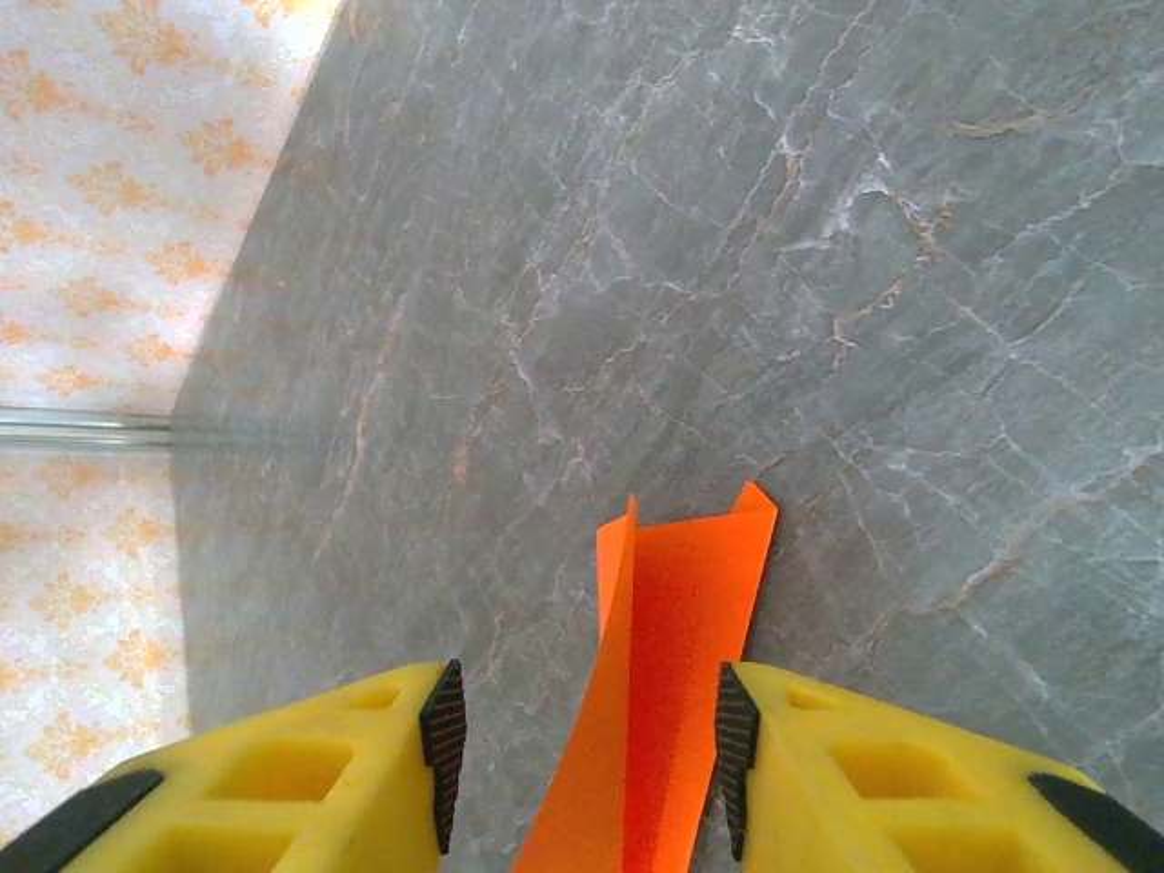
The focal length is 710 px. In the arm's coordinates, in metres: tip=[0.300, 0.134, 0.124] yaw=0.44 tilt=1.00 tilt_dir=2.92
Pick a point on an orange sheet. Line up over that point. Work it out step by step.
Orange sheet: pixel (677, 582)
Where the gripper would land: (959, 609)
Offset right in the picture ≈ -0.084 m
Offset up in the picture ≈ -0.002 m
Picture right, in the arm's axes = (cos(yaw), sin(yaw)) = (cos(0.44), sin(0.44)) = (0.905, 0.426)
Picture up, in the arm's axes = (-sin(yaw), cos(yaw)) = (-0.426, 0.905)
Move = offset right · picture right + offset up · picture up = -0.084 · (0.905, 0.426) + (-0.002) · (-0.426, 0.905) = (-0.075, -0.038) m
New position = tip + move = (0.300, 0.134) + (-0.075, -0.038) = (0.225, 0.096) m
Distance to move = √((-0.075)² + (-0.038)²) = 0.084 m
Already lined up (within 0.02 m)? 0.084 ≥ 0.02, so no
